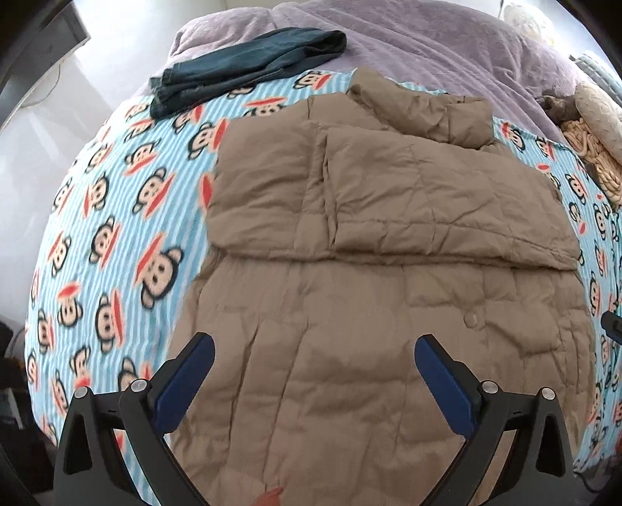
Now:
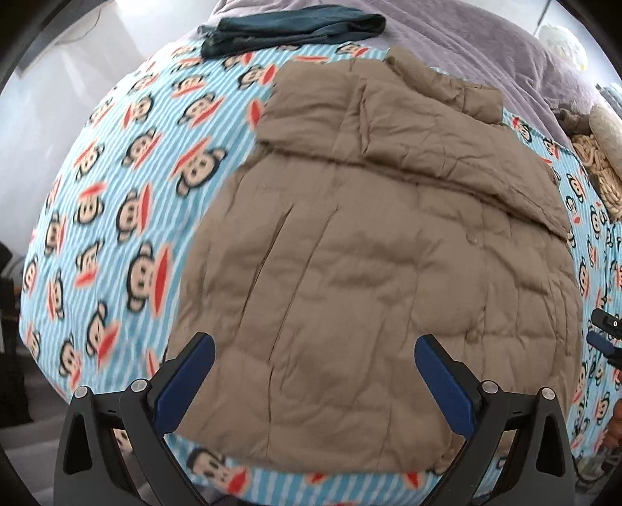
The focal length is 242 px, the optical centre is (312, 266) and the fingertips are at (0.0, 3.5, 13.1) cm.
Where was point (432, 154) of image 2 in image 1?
[418, 225]
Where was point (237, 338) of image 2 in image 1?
[229, 460]
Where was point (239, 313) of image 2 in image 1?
[226, 440]
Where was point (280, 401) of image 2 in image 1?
out of view
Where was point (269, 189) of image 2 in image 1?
[229, 310]
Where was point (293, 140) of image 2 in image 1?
[245, 242]
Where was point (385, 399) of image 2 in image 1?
[377, 500]
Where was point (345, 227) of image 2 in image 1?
[319, 350]
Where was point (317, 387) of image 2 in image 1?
[310, 498]
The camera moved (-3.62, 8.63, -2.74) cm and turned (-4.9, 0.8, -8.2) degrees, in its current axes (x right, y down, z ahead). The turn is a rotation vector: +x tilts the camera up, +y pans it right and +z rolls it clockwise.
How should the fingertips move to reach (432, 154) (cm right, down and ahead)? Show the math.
Match in image 1: (418, 225)
Lens distortion: too large to triangulate
Estimated depth ≈ 22.9 cm
Right of the camera ≈ 13.6 cm
Down from the camera ≈ -12.8 cm
From the fingertips = (right, down, depth) − fingertips = (13.6, -12.8, 22.9) − (0.0, 3.5, 13.1) = (13.6, -16.3, 9.8) cm
Between the fingers? no
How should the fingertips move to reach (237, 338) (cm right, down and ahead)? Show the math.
Match in image 1: (229, 460)
Lens distortion: too large to triangulate
Estimated depth ≈ 19.4 cm
Right of the camera ≈ -6.5 cm
Down from the camera ≈ 6.1 cm
From the fingertips = (right, down, depth) − fingertips = (-6.5, 6.1, 19.4) − (0.0, 3.5, 13.1) = (-6.5, 2.6, 6.3) cm
Between the fingers? no
